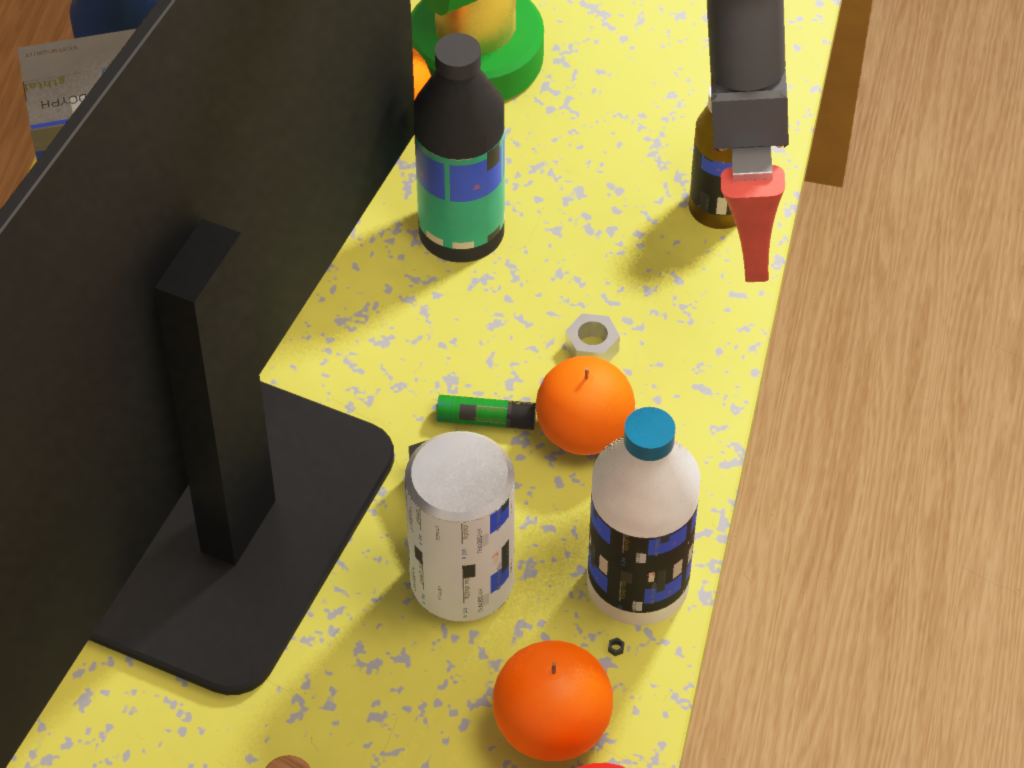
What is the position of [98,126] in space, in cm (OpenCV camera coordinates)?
(-20.8, -12.9, 129.7)

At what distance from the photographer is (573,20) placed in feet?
6.369

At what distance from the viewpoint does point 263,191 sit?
153.7cm

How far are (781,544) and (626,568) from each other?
1.029m

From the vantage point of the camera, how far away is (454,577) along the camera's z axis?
1582mm

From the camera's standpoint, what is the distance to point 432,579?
1593 mm

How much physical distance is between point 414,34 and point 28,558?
0.626 meters

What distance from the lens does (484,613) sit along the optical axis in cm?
162.2

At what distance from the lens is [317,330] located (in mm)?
1766

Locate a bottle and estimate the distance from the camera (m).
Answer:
(460, 155), 1.712 m

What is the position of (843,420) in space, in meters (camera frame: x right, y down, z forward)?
(0.343, 0.038, 2.676)

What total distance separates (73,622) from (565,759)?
0.995 ft

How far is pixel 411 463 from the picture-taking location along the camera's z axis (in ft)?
5.096

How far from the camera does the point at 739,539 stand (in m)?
2.589

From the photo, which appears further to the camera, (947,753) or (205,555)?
(947,753)

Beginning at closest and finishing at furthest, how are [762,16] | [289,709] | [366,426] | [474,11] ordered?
[762,16] → [289,709] → [366,426] → [474,11]

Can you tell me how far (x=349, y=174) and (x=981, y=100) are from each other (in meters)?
1.440

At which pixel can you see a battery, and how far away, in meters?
(486,412), 1.705 meters

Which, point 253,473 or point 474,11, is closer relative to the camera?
point 253,473
